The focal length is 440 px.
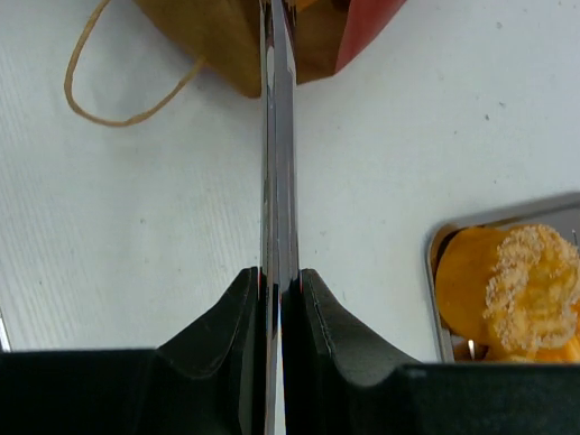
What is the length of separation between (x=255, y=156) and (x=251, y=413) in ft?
1.01

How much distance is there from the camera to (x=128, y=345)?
1.155 feet

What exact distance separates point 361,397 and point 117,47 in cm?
37.6

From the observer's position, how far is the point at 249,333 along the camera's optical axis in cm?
9.4

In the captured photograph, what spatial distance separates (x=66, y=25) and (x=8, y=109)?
0.08m

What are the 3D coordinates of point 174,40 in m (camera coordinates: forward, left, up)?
(0.330, 0.088, 0.135)

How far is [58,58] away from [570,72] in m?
0.56

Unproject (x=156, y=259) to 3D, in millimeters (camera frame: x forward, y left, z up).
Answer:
(360, 109, -34)

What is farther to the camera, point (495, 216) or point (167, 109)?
point (495, 216)

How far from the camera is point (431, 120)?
1.489 feet

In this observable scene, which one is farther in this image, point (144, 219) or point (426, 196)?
point (426, 196)

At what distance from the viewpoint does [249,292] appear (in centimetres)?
11.7

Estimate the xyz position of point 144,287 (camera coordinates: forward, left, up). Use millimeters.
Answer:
(357, 118, -57)

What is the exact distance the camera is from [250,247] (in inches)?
15.24

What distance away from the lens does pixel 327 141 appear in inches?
16.24

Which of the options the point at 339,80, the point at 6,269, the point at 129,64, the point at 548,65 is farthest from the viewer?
the point at 548,65

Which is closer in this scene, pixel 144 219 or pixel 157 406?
pixel 157 406

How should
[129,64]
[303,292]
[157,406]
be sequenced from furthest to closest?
[129,64], [303,292], [157,406]

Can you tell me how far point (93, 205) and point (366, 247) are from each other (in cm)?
24.4

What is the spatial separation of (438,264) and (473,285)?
0.06 metres

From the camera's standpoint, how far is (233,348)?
82 mm

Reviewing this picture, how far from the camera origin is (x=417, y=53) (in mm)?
450

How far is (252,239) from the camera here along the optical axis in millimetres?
387
